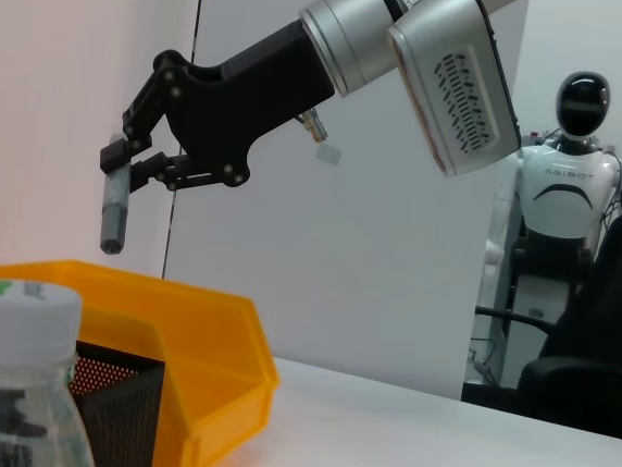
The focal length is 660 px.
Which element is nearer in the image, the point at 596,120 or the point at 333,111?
the point at 333,111

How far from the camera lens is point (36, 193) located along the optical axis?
24.82 inches

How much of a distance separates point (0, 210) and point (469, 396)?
1494 millimetres

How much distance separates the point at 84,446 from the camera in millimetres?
190

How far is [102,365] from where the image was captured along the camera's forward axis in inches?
14.58

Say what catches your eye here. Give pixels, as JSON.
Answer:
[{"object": "glue stick", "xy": [113, 209]}]

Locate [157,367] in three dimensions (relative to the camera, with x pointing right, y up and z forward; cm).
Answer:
(-8.2, -7.1, 35.3)

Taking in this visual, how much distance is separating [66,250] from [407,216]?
379 millimetres

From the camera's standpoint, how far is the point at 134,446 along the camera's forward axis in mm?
341

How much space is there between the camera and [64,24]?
0.629 metres

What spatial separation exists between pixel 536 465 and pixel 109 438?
42.4 cm

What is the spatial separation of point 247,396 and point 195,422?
74 mm

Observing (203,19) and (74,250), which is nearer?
(74,250)

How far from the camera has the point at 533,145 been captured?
93.80 inches

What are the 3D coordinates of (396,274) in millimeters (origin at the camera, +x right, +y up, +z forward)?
(101, -49, 786)

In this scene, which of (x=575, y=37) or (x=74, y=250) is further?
(x=575, y=37)

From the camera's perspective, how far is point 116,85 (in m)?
0.713

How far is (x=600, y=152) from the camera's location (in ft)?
7.149
